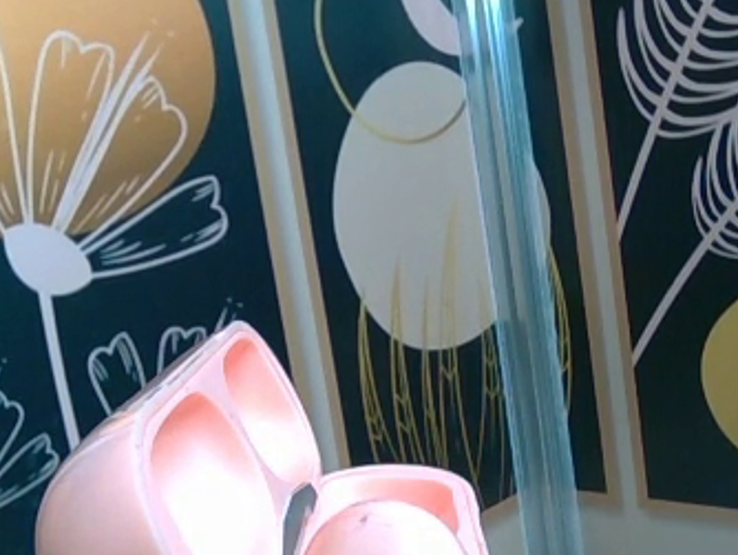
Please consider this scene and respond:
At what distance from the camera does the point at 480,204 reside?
2.724 ft

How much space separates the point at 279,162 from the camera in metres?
0.667

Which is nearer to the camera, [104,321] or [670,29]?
[104,321]

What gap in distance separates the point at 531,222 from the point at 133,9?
1.320 ft

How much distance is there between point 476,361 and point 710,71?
315 millimetres

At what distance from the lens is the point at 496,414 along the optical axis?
830 millimetres

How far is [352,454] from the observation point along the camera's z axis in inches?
27.51

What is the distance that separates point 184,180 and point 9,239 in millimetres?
130

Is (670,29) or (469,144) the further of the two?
(469,144)

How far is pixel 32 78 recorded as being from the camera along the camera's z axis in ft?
1.768

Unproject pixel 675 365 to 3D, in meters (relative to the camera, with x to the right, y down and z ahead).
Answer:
(0.266, 0.077, 0.754)

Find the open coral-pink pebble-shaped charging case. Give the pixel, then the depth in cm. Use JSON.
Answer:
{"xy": [151, 533], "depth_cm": 6.1}

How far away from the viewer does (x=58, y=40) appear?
552mm

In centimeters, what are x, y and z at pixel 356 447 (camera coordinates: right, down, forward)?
(-1.0, 13.9, 70.3)

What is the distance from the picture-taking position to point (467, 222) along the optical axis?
2.677ft

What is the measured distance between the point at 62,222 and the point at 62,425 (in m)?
0.125

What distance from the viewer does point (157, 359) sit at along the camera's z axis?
0.584 metres

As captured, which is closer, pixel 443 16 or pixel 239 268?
pixel 239 268
